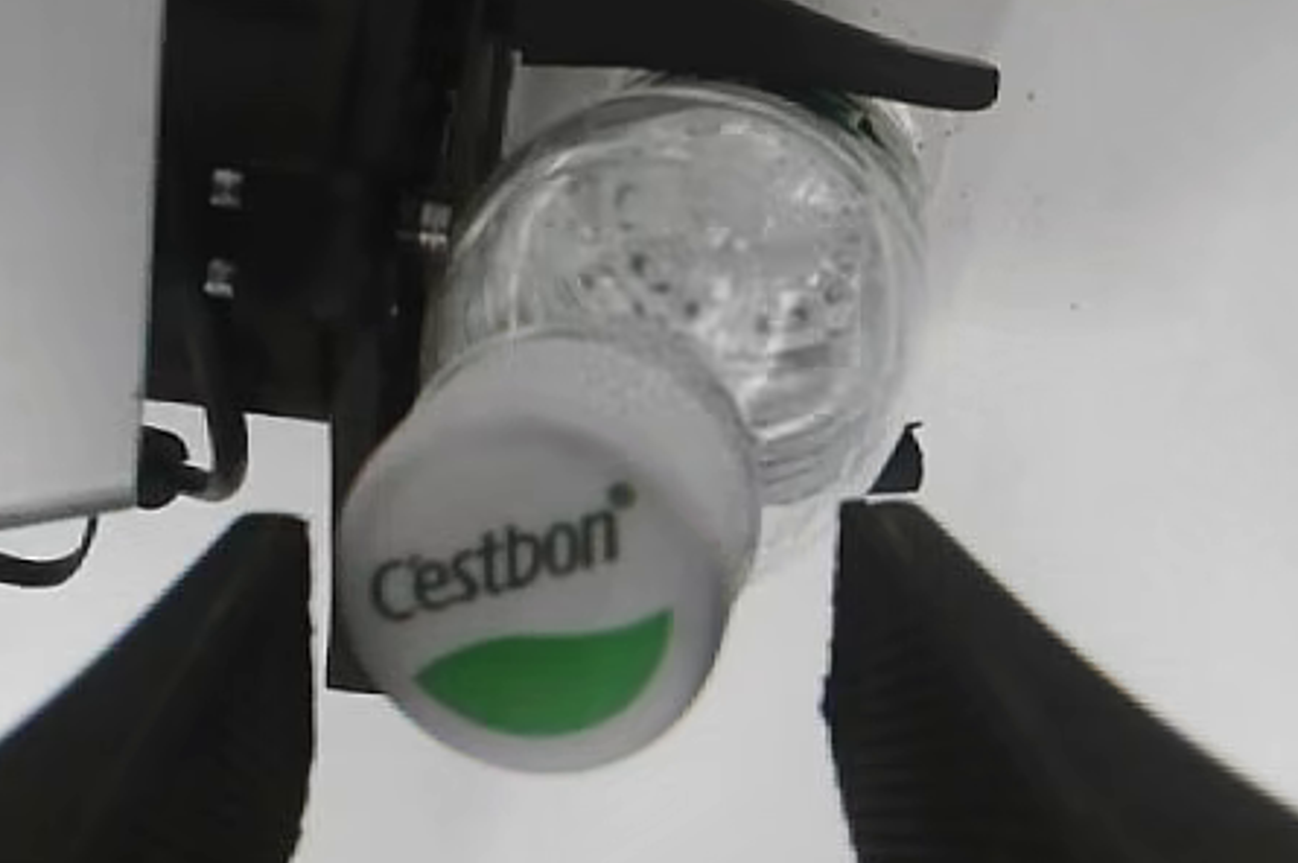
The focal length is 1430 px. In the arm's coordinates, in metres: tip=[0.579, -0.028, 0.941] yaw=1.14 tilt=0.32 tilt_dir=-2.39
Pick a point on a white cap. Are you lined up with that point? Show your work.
White cap: at (549, 540)
Spot straight below the gripper: (573, 613)
Gap right in the picture ≈ 0.001 m
Gap up in the picture ≈ 0.012 m
Picture right, in the arm's axes = (cos(yaw), sin(yaw)) = (cos(1.14), sin(1.14)) = (0.418, 0.909)
Picture up, in the arm's axes = (-sin(yaw), cos(yaw)) = (-0.909, 0.418)
Move = gap right × picture right + gap up × picture up = 0.001 × (0.418, 0.909) + 0.012 × (-0.909, 0.418) = (-0.010, 0.006) m
Goal = tip + move = (0.579, -0.028) + (-0.010, 0.006) = (0.569, -0.022) m
Distance to move = √((-0.010)² + 0.006²) = 0.012 m
Lined up (within 0.02 m)? 0.012 < 0.02, so yes
